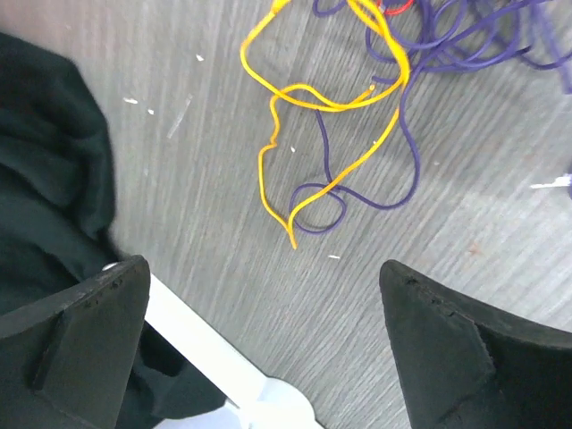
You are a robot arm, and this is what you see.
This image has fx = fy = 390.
The z-distance from the camera to the grey table @ 186,179 is 10.3 in.
Of the two, pixel 71,196 and pixel 478,86, the farther is pixel 71,196.
Pixel 449,159 is at a depth of 7.1 in.
Pixel 130,102 is at a depth of 9.9 in.
From the lens, pixel 14,131 is about 9.1 in away.
In this image, the depth of pixel 57,363 is roughly 3.2 in.
Pixel 487,22 sits 5.9 in from the camera.
